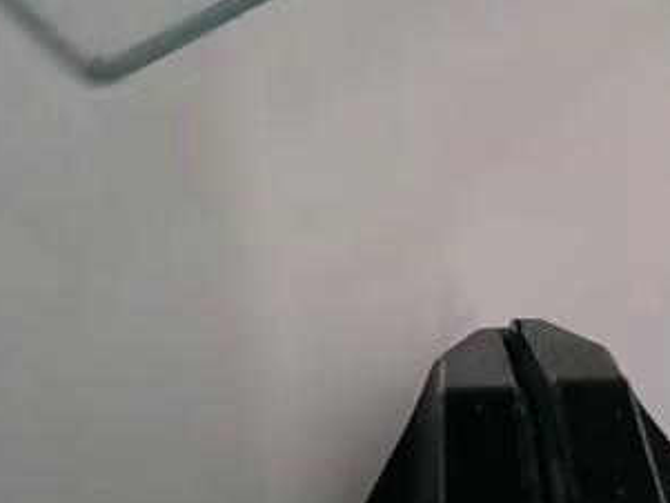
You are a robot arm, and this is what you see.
viewer distance to the spot at pixel (x=239, y=470) (m) = 0.115
nearest to cam (the spot at pixel (x=252, y=430)|the spot at pixel (x=79, y=83)) = spot at pixel (x=252, y=430)
the spot at pixel (x=477, y=285) observed depth (m) = 0.130
Euclidean the spot at pixel (x=477, y=285)–the spot at pixel (x=239, y=470) (m) = 0.043
camera range to the spot at pixel (x=631, y=403) (m) = 0.069
